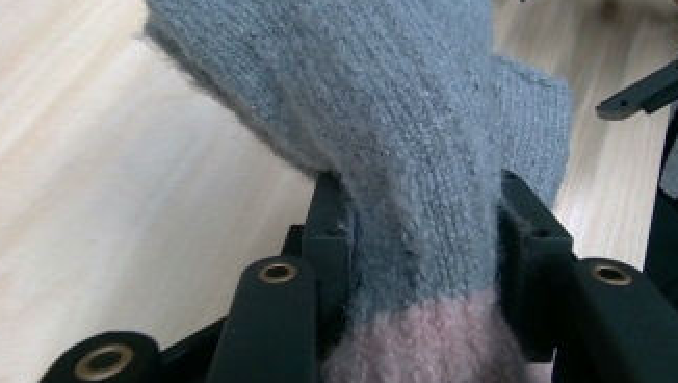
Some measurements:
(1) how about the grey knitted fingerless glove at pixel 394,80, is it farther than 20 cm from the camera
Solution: No
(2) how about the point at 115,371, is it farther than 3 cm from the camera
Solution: Yes
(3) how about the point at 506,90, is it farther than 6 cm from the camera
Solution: Yes
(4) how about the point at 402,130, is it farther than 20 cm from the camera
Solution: No
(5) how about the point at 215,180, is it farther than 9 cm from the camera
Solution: Yes
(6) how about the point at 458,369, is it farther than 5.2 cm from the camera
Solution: Yes
